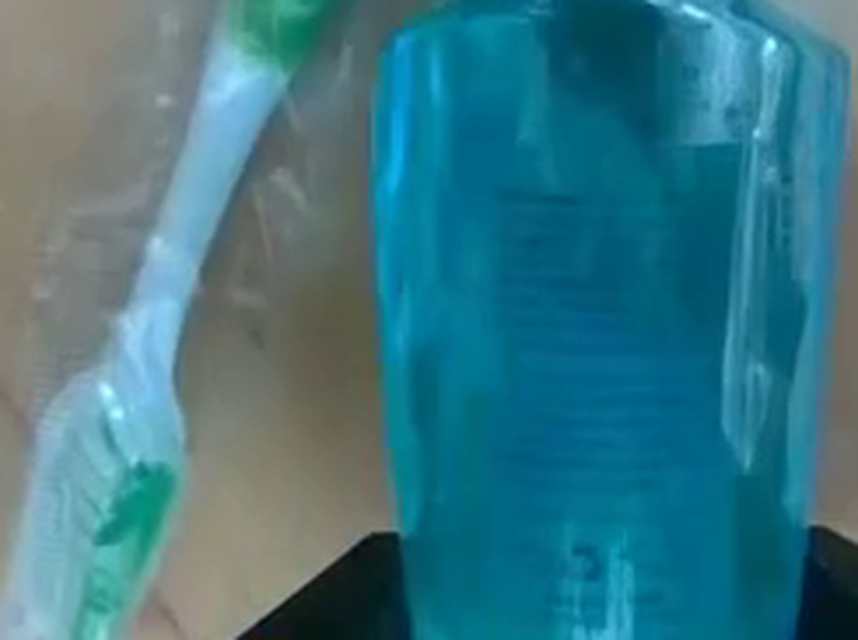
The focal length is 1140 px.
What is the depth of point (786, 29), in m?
0.081
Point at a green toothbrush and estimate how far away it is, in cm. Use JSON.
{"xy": [113, 435], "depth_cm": 11.8}
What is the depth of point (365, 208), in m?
0.106
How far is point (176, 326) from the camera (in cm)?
11.4
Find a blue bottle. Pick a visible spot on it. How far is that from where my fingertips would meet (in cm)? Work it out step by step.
Where the fingertips would meet: at (617, 592), depth ≈ 10.9 cm
Blue bottle: at (611, 106), depth ≈ 7.9 cm
Ahead = object depth - fingertip depth = 7.9 - 10.9 = -3.0 cm
Right of the fingertips ≈ -0.3 cm
Down from the fingertips ≈ -3.9 cm
Distance = √(ahead² + right² + down²) = √((-3.0)² + (-0.3)² + (-3.9)²) = 4.9 cm
